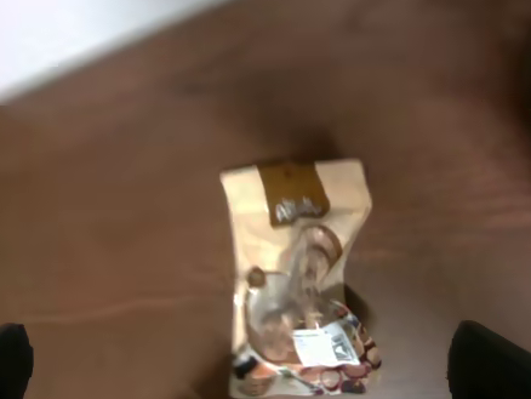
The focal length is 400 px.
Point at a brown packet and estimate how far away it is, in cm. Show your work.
Location: (303, 345)
Edge pixels: (295, 163), (306, 395)
Size in the image = sqrt((306 - 295)^2 + (395 - 163)^2) = 232 px
Real size: about 21.4 cm
Distance from the camera = focal length * real size / size in the image = 400 * 21.4 / 232 = 36.9 cm
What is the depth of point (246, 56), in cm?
47.3
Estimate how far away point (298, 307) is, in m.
0.359
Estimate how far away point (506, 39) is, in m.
0.374
